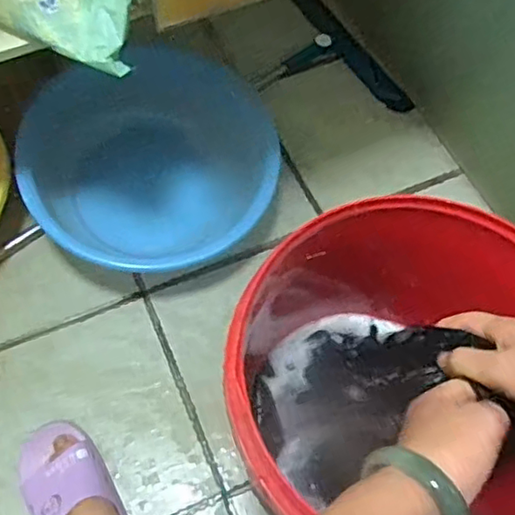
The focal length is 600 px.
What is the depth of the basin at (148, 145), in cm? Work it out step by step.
Edge pixels: (13, 162), (282, 162)
Physical size ≈ 40.6 cm
Size in the image = 282 - 13 = 269 px
Depth = focal length · physical size / size in the image = 600 · 40.6 / 269 = 90.6 cm
